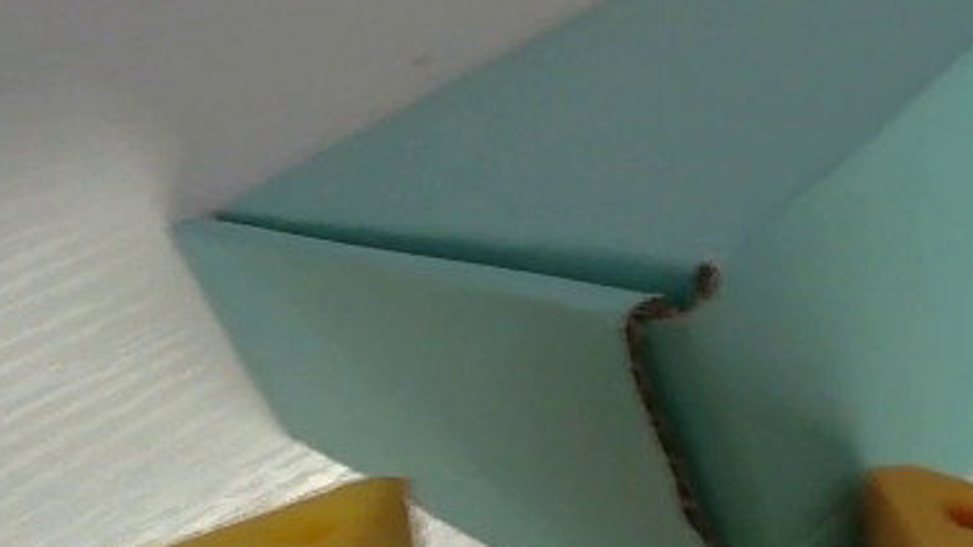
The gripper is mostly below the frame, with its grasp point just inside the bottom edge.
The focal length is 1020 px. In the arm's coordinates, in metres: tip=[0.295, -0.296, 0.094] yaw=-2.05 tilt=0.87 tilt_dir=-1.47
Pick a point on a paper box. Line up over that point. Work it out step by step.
Paper box: pixel (762, 236)
Spot straight below the gripper: (629, 527)
Gap right in the picture ≈ -0.004 m
Gap up in the picture ≈ 0.029 m
Picture right, in the arm's axes = (cos(yaw), sin(yaw)) = (cos(-2.05), sin(-2.05)) = (-0.461, -0.887)
Picture up, in the arm's axes = (-sin(yaw), cos(yaw)) = (0.887, -0.461)
Move = gap right · picture right + gap up · picture up = -0.004 · (-0.461, -0.887) + 0.029 · (0.887, -0.461) = (0.028, -0.010) m
Target = tip + move = (0.295, -0.296) + (0.028, -0.010) = (0.323, -0.306) m
Distance to move = √(0.028² + (-0.010)²) = 0.030 m
Lined up already (within 0.02 m)? 0.030 ≥ 0.02, so no
